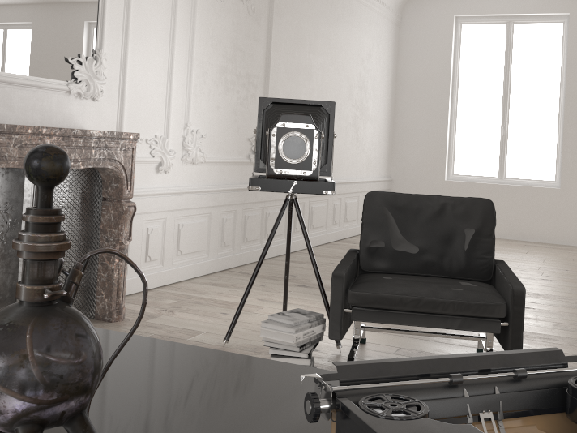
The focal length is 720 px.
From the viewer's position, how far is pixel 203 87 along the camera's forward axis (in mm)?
6327

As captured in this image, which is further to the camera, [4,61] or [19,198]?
[19,198]

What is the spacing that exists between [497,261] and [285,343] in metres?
1.52

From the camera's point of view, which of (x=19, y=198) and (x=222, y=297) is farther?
(x=222, y=297)

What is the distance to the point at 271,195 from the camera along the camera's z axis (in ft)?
25.2

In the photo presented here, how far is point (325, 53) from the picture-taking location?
8.70 meters

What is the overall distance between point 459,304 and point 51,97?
2917 mm

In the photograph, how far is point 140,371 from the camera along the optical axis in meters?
1.03

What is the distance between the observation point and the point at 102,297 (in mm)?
4863

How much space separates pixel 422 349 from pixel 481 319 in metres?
1.03

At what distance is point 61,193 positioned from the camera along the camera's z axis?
4.86 meters

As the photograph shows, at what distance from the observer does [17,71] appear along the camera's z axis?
14.6ft

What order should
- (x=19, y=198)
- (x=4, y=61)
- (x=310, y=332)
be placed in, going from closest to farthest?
(x=310, y=332) < (x=4, y=61) < (x=19, y=198)

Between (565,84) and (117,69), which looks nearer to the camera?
(117,69)

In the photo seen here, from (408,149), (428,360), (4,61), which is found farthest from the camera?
(408,149)

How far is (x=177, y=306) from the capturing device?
5394 mm

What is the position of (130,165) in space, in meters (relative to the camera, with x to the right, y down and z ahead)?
(-1.04, -0.34, 4.78)

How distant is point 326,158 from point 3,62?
6.79 feet

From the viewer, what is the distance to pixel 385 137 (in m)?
11.1

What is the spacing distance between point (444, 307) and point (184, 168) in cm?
322

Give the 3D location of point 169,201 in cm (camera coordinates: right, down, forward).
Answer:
(-98, -13, 601)

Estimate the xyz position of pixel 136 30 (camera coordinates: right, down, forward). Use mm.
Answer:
(-1157, -1413, 5407)

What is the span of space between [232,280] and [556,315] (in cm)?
275
